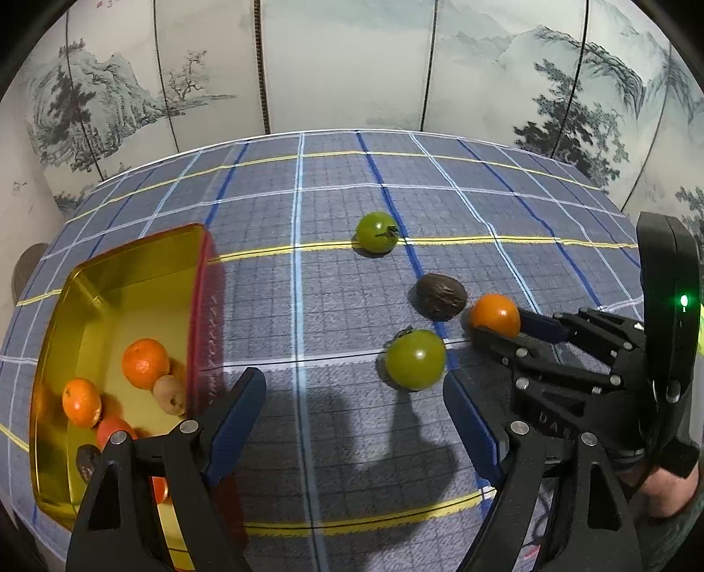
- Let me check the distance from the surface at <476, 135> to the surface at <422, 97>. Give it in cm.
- Roughly 22.5 centimeters.
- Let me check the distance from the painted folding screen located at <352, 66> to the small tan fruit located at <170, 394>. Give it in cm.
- Roughly 85.4 centimeters.
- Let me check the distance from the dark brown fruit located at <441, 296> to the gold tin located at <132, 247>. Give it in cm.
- Roughly 26.2 centimeters.
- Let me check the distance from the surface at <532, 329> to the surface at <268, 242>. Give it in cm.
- Roughly 24.0 centimeters.
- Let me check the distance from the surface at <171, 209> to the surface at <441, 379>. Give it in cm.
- Roughly 37.1 centimeters.
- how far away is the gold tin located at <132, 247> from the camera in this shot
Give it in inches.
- Estimated at 7.1 inches.
